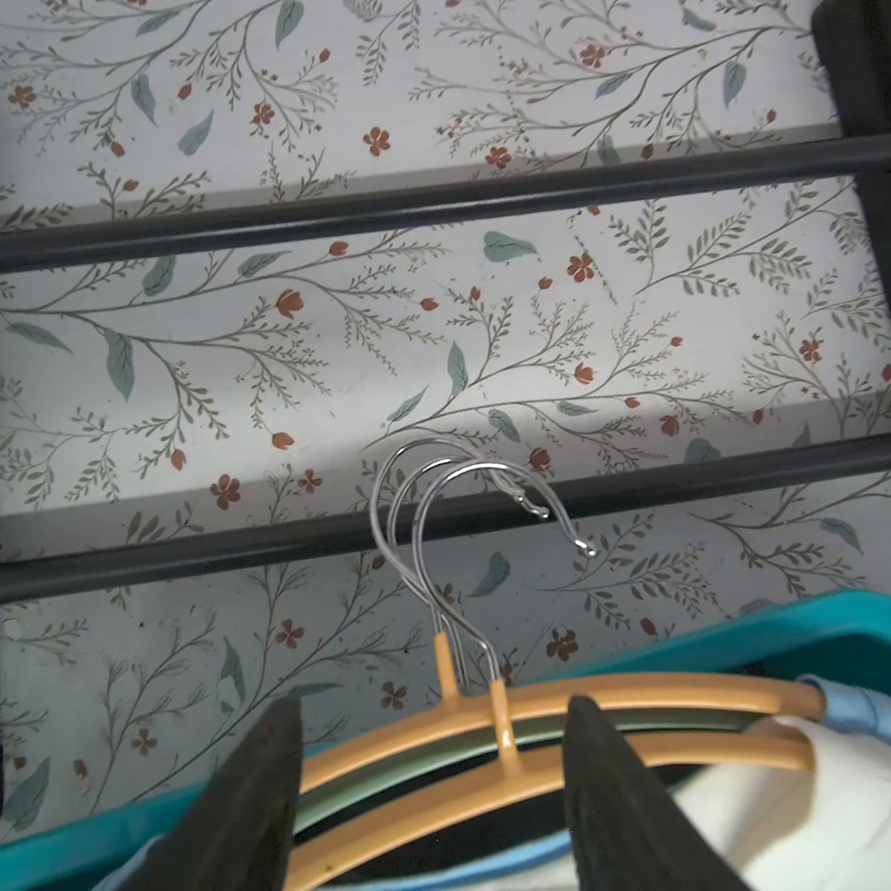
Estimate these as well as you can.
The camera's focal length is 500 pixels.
tcp to the teal basket near column 857, row 638 along the approach axis, how far
65 mm.
From the wrist camera, does the teal basket near column 857, row 638 show up left or right of the gripper?
Right.
